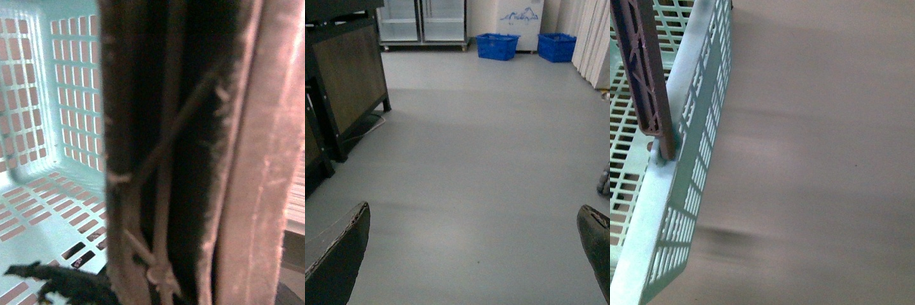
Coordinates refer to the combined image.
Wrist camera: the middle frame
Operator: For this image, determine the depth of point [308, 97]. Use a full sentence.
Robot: The range from the camera to point [308, 97] is 98.8 centimetres.
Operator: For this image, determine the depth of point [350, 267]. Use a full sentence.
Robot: The range from the camera to point [350, 267] is 8.2 centimetres.
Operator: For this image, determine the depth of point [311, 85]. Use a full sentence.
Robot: The range from the camera to point [311, 85] is 98.8 centimetres.
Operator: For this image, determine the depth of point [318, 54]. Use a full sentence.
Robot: The range from the camera to point [318, 54] is 100.0 centimetres.
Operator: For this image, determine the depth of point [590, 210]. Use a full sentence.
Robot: The range from the camera to point [590, 210] is 9.3 centimetres.
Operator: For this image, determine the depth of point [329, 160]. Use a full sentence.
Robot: The range from the camera to point [329, 160] is 109.3 centimetres.
